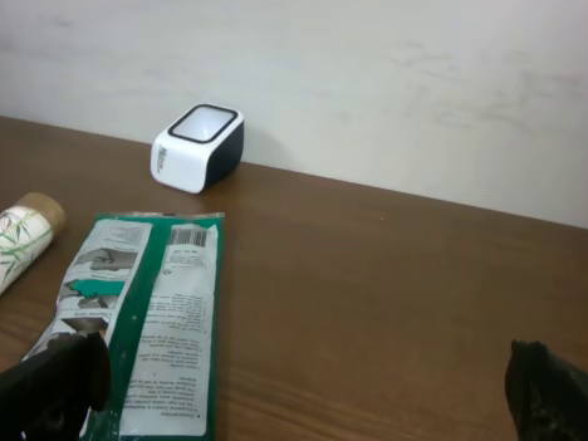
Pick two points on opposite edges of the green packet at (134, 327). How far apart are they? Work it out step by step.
Actual size ≈ 12.0 cm
Endpoints: (48, 327), (216, 327)
Size in pixels = 216 - 48 = 168 px
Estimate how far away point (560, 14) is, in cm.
46.6
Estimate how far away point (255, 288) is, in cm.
38.8
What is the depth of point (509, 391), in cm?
9.3
